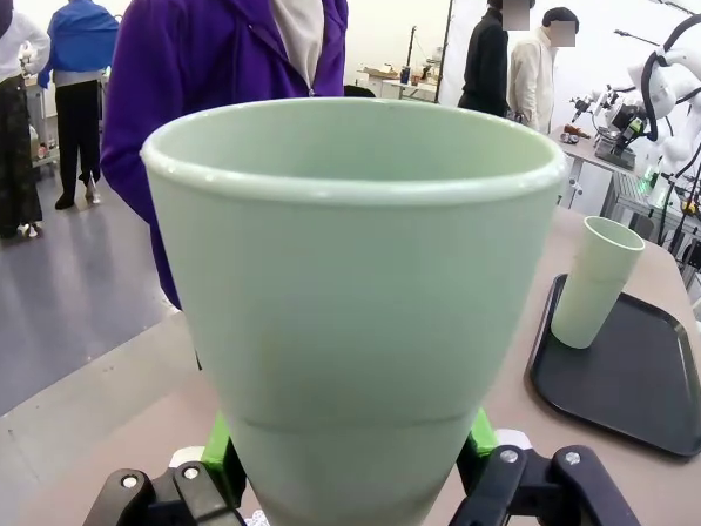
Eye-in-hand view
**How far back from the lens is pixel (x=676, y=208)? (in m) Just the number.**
1.92

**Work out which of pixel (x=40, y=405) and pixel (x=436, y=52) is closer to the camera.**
pixel (x=40, y=405)

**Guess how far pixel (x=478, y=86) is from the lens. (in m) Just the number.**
1.96

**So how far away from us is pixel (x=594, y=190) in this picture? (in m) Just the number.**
2.73

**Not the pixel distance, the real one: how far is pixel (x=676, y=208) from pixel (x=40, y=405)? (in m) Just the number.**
3.20

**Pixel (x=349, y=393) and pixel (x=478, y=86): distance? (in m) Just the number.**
2.20

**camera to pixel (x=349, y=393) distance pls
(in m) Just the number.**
0.07

